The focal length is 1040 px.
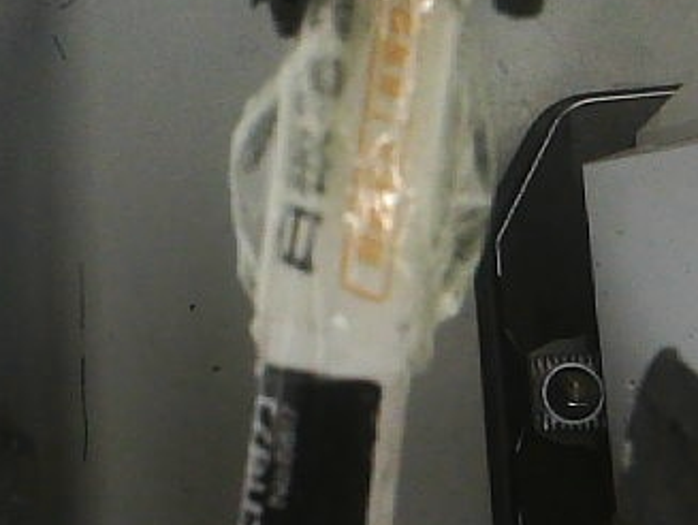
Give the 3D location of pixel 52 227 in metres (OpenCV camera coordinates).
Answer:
(-0.312, -0.037, 1.094)

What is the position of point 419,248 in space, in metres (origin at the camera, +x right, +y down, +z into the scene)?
(0.006, -0.001, 0.096)

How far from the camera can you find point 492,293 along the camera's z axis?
972 mm

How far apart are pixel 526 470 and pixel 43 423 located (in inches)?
19.37

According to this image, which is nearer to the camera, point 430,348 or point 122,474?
point 430,348

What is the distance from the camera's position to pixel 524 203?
950 millimetres

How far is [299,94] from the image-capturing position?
9.9 cm

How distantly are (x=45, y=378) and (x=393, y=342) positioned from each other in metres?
1.04

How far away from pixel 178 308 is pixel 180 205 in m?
0.11

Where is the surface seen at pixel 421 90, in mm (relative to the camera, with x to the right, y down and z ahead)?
(7, -16, 96)

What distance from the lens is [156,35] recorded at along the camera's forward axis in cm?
110.7

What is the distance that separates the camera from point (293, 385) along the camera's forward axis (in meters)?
0.09

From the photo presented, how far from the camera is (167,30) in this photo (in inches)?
43.58

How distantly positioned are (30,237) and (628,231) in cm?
62.3

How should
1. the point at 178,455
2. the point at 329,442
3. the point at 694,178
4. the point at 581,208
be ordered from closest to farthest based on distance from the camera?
1. the point at 329,442
2. the point at 694,178
3. the point at 581,208
4. the point at 178,455

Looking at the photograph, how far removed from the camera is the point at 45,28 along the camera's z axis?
111.5 centimetres

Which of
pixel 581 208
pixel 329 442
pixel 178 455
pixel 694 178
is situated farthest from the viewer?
pixel 178 455

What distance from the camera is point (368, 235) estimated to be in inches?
3.70

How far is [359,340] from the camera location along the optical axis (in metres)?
0.09

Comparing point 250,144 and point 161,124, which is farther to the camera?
point 161,124

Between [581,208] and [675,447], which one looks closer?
[675,447]

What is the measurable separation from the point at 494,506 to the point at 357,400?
3.154ft

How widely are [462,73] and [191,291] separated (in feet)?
3.27
